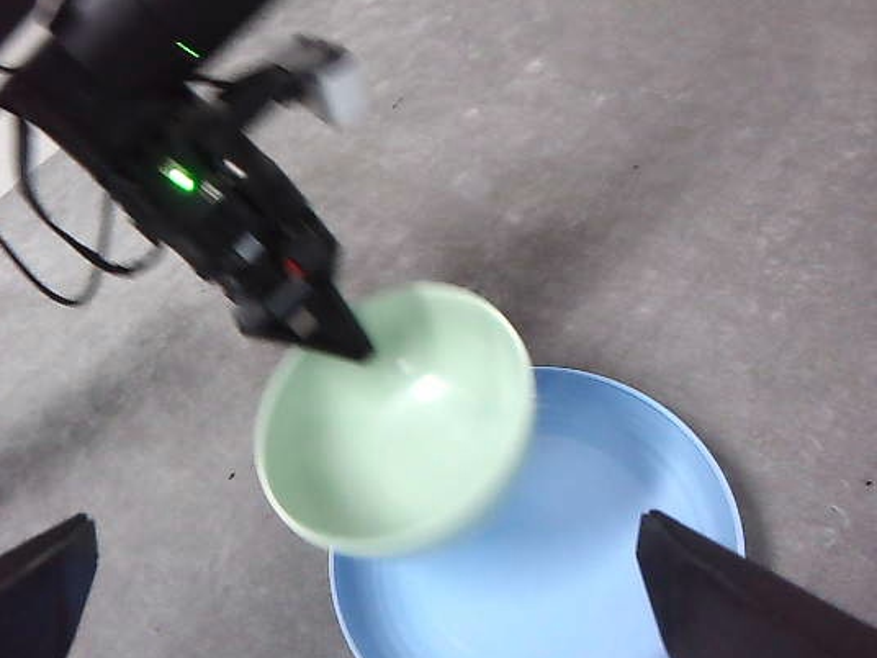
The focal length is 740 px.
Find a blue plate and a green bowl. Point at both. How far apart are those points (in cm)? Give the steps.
Blue plate: at (511, 639), depth ≈ 35.6 cm
Green bowl: at (383, 452), depth ≈ 37.9 cm
Difference in the image plane ≈ 10.6 cm
Depth difference = 37.9 − 35.6 = 2.3 cm
Total distance = √(difference in the image plane² + depth difference²) = √(10.6² + 2.3²) = 10.8 cm
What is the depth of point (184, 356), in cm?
54.6
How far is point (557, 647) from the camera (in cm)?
34.8
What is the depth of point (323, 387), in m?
0.386
